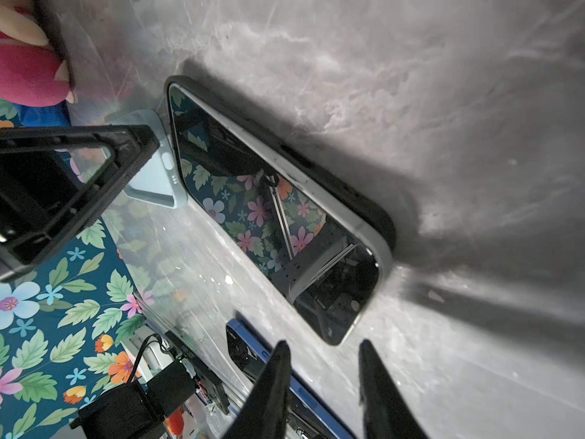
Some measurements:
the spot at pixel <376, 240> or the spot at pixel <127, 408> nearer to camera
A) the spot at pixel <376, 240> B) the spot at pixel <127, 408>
A) the spot at pixel <376, 240>
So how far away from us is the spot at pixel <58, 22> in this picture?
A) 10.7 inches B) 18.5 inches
A) 10.7 inches
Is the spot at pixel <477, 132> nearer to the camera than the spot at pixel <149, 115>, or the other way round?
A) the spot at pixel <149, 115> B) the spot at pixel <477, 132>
B) the spot at pixel <477, 132>
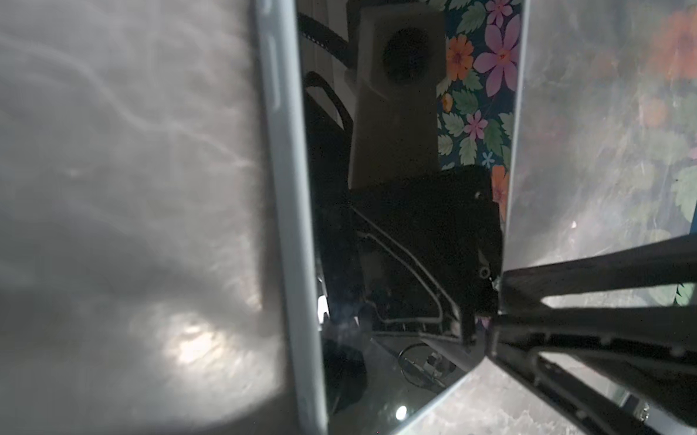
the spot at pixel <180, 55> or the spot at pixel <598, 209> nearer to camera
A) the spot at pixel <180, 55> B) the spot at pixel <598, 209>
A) the spot at pixel <180, 55>
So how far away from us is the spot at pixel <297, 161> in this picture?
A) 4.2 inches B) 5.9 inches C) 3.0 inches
C) 3.0 inches
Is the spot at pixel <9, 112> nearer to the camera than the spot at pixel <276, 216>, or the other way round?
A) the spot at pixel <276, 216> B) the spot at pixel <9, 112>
B) the spot at pixel <9, 112>
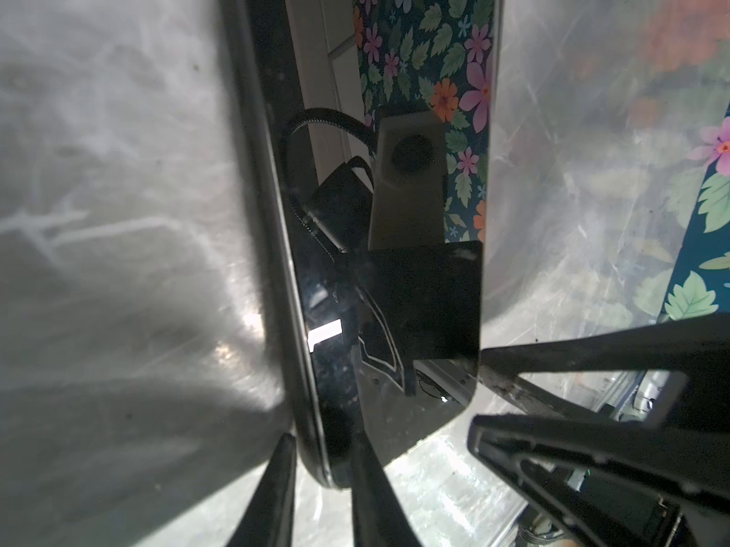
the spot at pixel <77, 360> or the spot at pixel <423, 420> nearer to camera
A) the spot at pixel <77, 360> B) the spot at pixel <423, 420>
A) the spot at pixel <77, 360>
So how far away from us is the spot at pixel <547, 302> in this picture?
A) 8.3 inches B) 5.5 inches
A) 8.3 inches
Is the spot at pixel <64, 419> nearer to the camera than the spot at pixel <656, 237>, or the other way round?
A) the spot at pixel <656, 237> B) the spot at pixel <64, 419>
B) the spot at pixel <64, 419>
